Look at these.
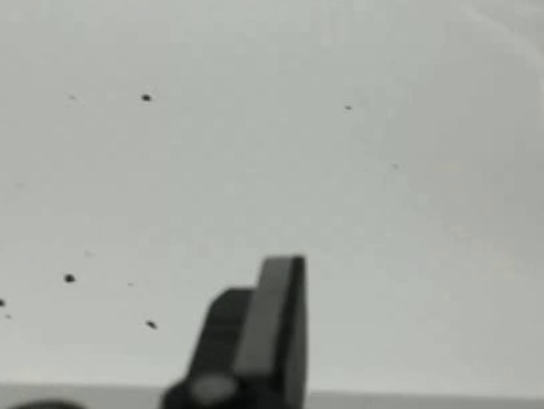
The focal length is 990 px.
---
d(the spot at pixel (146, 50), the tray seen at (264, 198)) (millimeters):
88
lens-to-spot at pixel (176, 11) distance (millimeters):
446
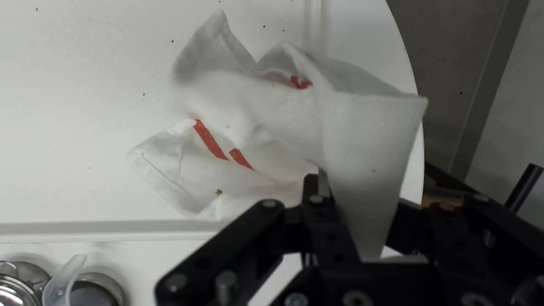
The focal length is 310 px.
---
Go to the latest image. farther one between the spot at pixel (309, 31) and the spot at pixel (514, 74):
spot at pixel (514, 74)
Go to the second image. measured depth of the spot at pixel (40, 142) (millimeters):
379
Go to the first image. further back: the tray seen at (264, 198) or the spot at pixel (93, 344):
spot at pixel (93, 344)
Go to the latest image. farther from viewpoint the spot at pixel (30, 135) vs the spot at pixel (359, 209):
spot at pixel (30, 135)
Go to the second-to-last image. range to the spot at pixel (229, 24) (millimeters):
440
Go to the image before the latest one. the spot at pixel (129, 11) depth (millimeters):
454
